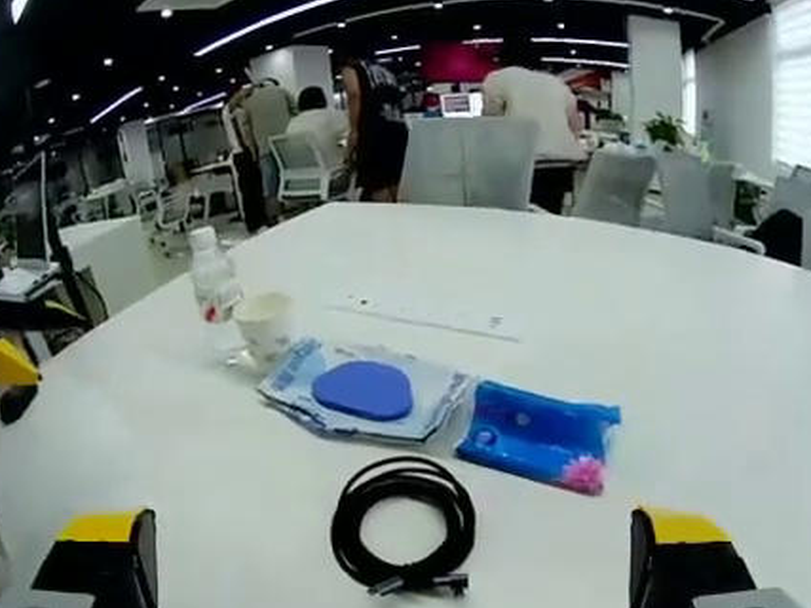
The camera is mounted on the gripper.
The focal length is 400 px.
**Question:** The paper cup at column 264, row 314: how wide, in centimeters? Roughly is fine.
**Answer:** 6 centimeters

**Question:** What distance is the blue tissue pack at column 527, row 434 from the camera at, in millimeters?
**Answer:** 337 millimeters

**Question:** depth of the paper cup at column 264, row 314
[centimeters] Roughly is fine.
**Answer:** 47 centimeters

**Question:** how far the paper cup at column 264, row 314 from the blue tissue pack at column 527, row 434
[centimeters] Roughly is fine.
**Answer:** 33 centimeters

